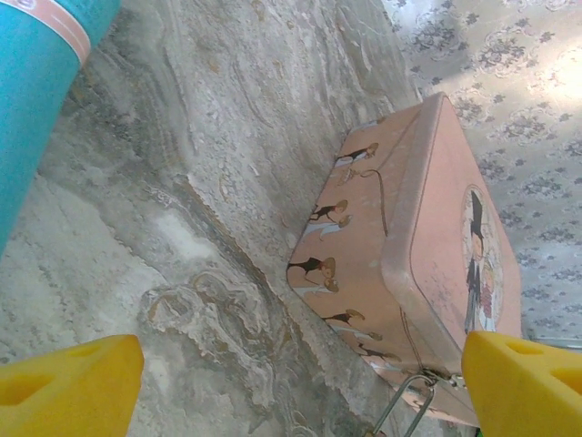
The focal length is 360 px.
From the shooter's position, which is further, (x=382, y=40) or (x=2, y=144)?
(x=382, y=40)

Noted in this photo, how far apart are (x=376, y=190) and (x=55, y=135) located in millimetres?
179

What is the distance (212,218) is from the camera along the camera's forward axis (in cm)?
19.9

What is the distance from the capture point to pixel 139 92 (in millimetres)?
177

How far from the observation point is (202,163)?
19.9cm

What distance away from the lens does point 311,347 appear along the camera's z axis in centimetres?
24.5

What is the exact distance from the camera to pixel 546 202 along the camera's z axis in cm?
57.6

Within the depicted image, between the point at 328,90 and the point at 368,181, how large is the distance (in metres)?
0.107

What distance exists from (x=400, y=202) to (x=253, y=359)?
0.127m

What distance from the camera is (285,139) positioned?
0.257m

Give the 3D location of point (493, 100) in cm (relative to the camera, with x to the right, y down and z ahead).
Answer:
(27.4, -16.4, 49.0)

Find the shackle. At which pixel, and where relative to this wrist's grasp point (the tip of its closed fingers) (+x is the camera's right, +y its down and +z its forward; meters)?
(405, 411), offset (0.100, 0.143, 0.235)

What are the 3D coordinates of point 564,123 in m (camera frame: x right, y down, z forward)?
(0.366, -0.130, 0.480)

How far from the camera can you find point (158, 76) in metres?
0.186

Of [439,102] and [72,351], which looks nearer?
[72,351]

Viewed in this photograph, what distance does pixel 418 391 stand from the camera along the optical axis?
0.296 meters

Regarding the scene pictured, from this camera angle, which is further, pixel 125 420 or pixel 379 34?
pixel 379 34

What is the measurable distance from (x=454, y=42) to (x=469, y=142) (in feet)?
0.514

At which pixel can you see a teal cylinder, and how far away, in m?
[36,82], 0.114 m
